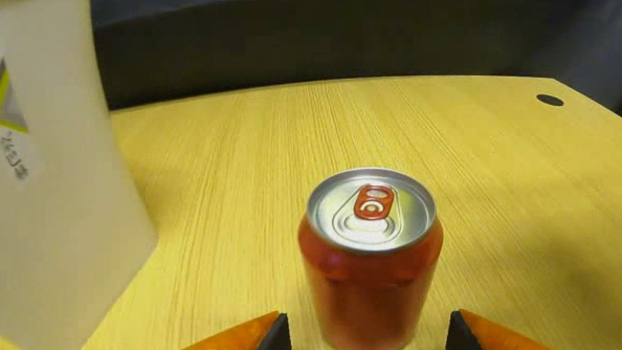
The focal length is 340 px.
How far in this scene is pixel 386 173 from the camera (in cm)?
14.1

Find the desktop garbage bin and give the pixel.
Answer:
(14, 220)

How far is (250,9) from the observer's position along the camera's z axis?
411 millimetres

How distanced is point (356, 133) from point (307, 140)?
0.191 ft

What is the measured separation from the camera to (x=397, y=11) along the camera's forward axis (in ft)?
1.43

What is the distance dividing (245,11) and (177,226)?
0.33 m

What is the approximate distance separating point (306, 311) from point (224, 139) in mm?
266

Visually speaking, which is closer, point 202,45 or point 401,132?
point 401,132

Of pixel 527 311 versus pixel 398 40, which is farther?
pixel 398 40

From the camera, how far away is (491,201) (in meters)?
0.27

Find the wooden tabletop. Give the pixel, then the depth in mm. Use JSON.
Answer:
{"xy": [548, 220], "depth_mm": 236}

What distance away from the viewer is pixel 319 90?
49.5 cm

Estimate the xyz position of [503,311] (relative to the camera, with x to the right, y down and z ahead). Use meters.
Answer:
(0.121, 0.102, 0.174)

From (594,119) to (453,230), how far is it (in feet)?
1.33

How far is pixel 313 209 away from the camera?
0.419 feet

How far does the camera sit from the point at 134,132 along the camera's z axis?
1.463 ft

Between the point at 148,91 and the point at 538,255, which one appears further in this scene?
the point at 148,91

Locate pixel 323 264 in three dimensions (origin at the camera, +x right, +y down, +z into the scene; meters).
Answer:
(0.004, 0.037, 0.119)

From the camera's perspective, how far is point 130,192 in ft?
0.75
